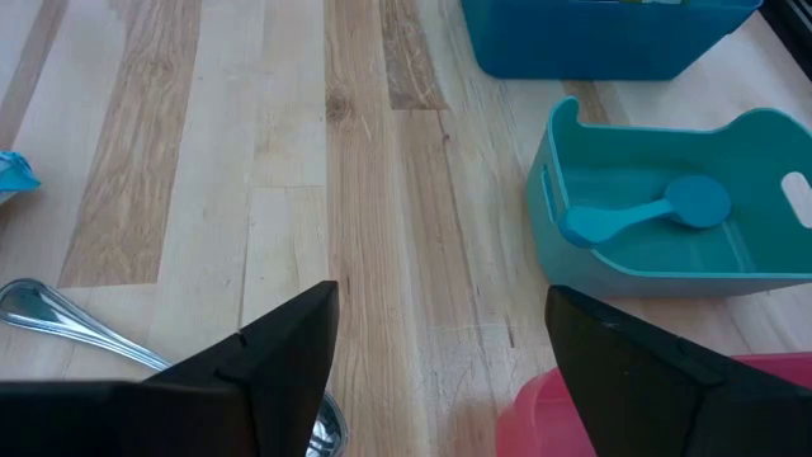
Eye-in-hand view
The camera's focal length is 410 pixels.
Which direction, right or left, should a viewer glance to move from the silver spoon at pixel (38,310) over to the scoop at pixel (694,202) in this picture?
right

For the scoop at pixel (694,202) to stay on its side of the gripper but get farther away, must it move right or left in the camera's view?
right

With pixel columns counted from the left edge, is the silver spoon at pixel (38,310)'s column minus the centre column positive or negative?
negative

